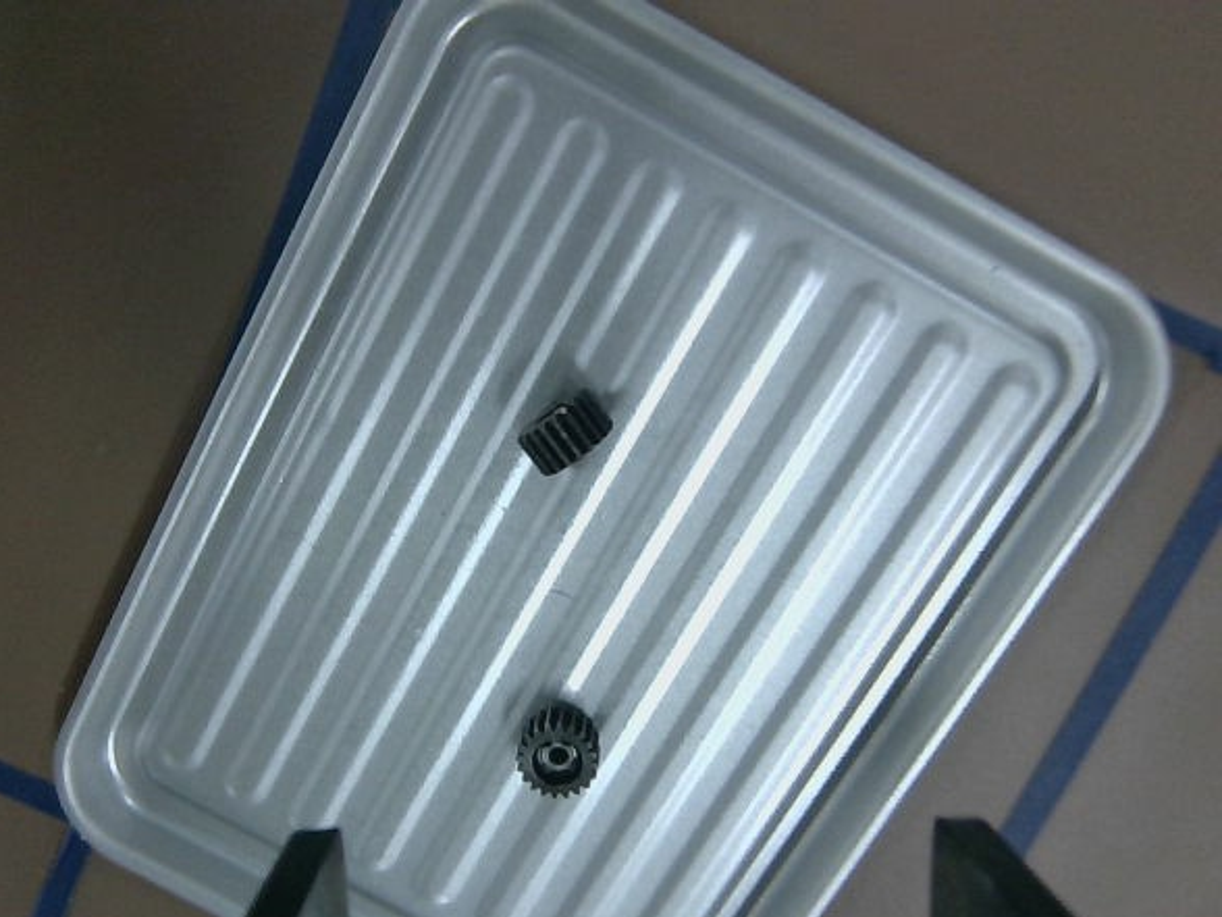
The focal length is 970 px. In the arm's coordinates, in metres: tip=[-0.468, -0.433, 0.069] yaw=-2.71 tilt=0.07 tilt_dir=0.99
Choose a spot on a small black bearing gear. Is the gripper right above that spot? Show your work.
Small black bearing gear: pixel (560, 739)
Spot straight below the gripper: (627, 670)
Offset right in the picture: about -0.017 m
Offset up in the picture: about -0.016 m
Picture right, in the arm's axes = (cos(yaw), sin(yaw)) = (cos(-2.71), sin(-2.71)) = (-0.908, -0.418)
Picture up, in the arm's axes = (-sin(yaw), cos(yaw)) = (0.418, -0.908)
Move = offset right * picture right + offset up * picture up = -0.017 * (-0.908, -0.418) + (-0.016) * (0.418, -0.908) = (0.009, 0.022) m
Goal = tip + move = (-0.468, -0.433) + (0.009, 0.022) = (-0.459, -0.411) m
Length of the move = sqrt(0.009^2 + 0.022^2) = 0.024 m
Lined up (within 0.02 m)? 0.024 >= 0.02, so no
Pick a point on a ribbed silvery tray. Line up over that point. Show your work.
Ribbed silvery tray: pixel (882, 396)
Spot straight below the gripper: (627, 670)
Offset right in the picture: about 0.062 m
Offset up in the picture: about 0.070 m
Picture right, in the arm's axes = (cos(yaw), sin(yaw)) = (cos(-2.71), sin(-2.71)) = (-0.908, -0.418)
Picture up, in the arm's axes = (-sin(yaw), cos(yaw)) = (0.418, -0.908)
Move = offset right * picture right + offset up * picture up = 0.062 * (-0.908, -0.418) + 0.070 * (0.418, -0.908) = (-0.027, -0.089) m
Goal = tip + move = (-0.468, -0.433) + (-0.027, -0.089) = (-0.495, -0.522) m
Length of the move = sqrt((-0.027)^2 + (-0.089)^2) = 0.093 m
Lined up already (within 0.02 m)? 0.093 >= 0.02, so no
